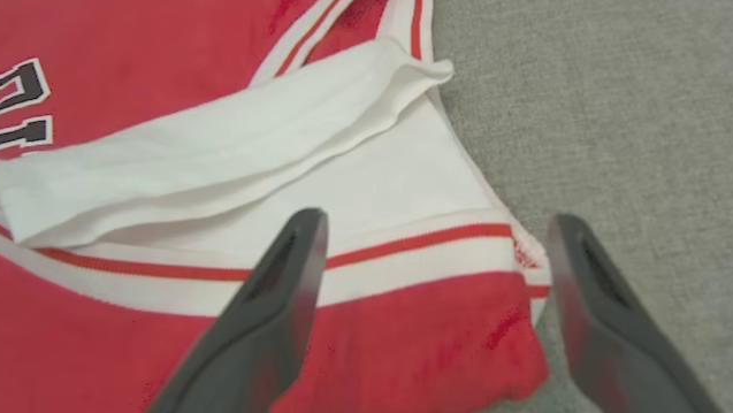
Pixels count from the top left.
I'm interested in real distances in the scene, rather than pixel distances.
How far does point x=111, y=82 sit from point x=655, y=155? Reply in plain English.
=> About 19.4 cm apart.
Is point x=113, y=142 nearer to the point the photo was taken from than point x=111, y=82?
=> Yes
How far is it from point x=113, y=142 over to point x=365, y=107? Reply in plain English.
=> Approximately 7.5 cm.
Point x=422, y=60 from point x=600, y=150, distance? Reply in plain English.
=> Around 6.6 cm.
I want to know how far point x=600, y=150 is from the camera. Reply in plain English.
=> Point x=600, y=150 sits about 16.7 cm away.
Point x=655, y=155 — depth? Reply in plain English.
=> I'd estimate 16.2 cm.
